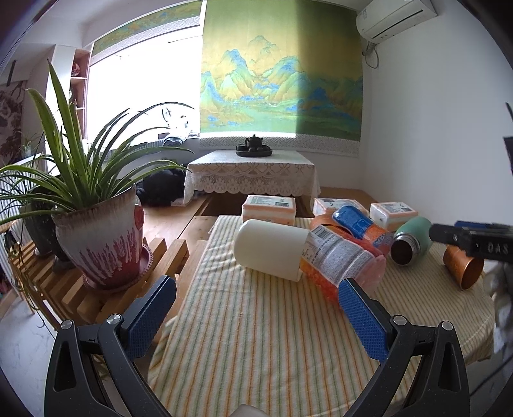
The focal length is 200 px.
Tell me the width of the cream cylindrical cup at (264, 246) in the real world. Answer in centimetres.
~9.1 cm
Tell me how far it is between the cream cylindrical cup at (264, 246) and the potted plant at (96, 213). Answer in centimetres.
~22.2 cm
